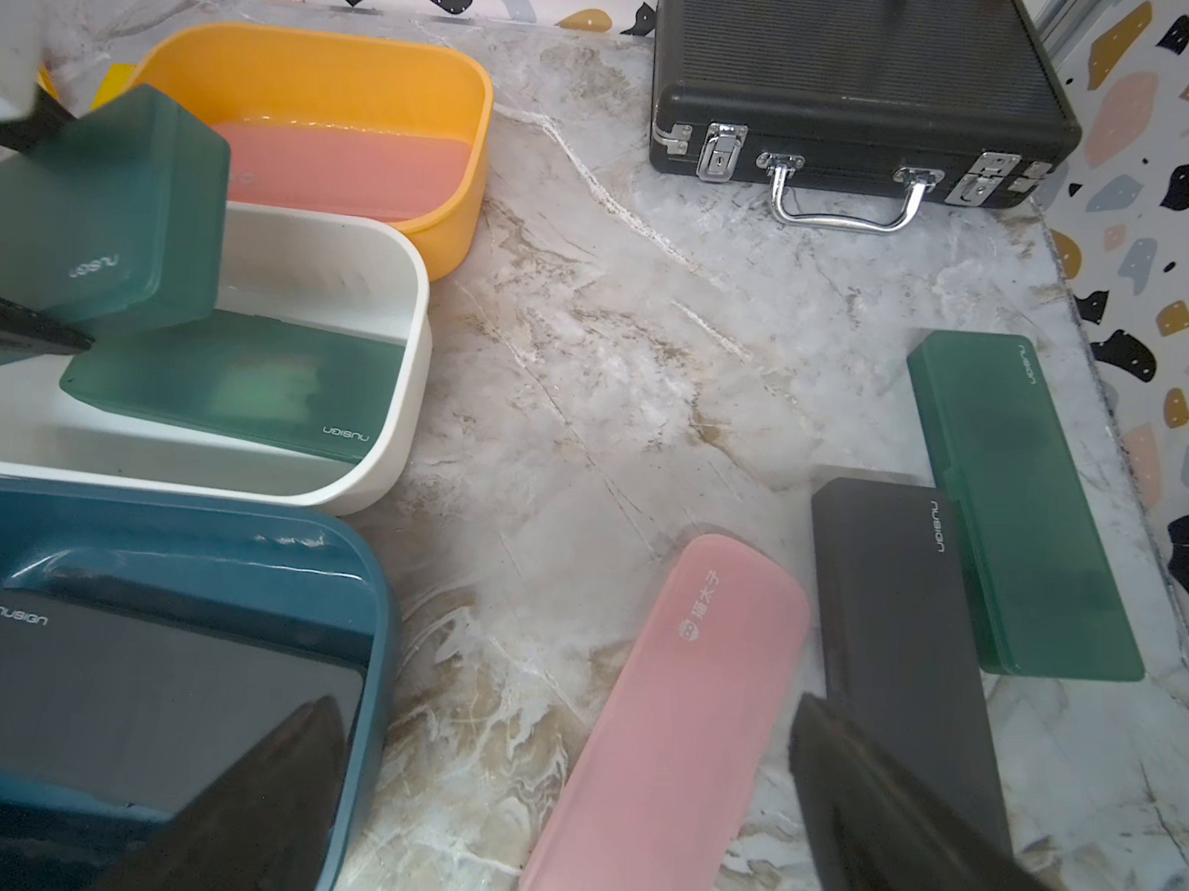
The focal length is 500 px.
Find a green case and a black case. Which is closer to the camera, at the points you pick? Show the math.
Green case: at (1048, 610), depth ≈ 26.8 cm
Black case: at (874, 87), depth ≈ 35.7 cm
Depths: 26.8 < 35.7
Closer to the camera: green case
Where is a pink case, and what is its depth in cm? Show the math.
Pixel: (646, 821)
Edge pixels: (606, 704), (753, 777)
Size in the image = sqrt((753 - 606)^2 + (777 - 704)^2) = 164 px
Actual size ≈ 7.8 cm
Distance = focal length * actual size / size in the image = 500 * 7.8 / 164 = 23.8 cm
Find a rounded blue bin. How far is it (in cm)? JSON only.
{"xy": [279, 567], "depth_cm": 27.9}
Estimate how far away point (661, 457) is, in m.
0.318
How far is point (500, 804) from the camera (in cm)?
24.8
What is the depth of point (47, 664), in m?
0.236
